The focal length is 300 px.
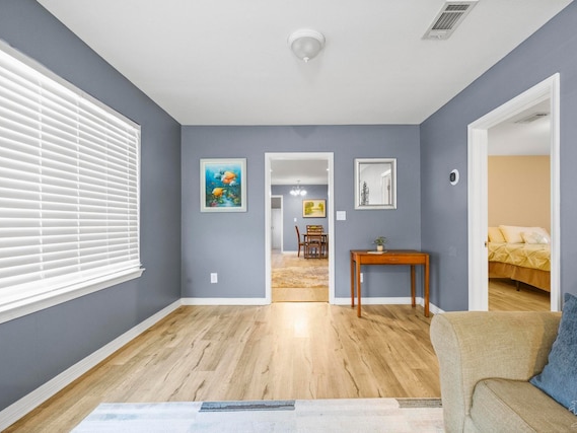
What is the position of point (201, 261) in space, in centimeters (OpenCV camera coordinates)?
(-110, 56, 382)

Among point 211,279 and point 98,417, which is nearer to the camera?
point 98,417

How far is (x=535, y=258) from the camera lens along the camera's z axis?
392cm

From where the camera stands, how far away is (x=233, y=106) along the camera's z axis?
126 inches

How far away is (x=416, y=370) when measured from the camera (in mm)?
2052

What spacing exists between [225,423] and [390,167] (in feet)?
10.6

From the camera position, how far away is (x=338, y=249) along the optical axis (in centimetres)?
376

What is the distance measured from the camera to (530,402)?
959 millimetres

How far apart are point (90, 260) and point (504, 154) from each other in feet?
22.0

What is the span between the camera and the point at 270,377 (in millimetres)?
2023

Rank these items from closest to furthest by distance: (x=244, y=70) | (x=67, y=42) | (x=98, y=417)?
(x=98, y=417) < (x=67, y=42) < (x=244, y=70)

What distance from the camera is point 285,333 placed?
2.82 m

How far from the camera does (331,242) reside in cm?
377

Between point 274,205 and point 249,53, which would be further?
point 274,205

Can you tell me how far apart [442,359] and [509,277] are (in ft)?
13.5

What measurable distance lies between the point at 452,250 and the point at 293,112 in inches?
88.4

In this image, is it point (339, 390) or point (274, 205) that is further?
point (274, 205)

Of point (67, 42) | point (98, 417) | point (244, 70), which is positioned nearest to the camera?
point (98, 417)

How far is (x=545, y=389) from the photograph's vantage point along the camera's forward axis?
1.01 meters

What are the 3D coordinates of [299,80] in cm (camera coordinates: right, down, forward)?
(10, -118, 258)

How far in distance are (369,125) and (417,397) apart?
9.95ft

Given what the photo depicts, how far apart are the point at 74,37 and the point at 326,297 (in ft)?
11.8

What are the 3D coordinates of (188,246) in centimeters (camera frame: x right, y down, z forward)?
(-126, 38, 383)
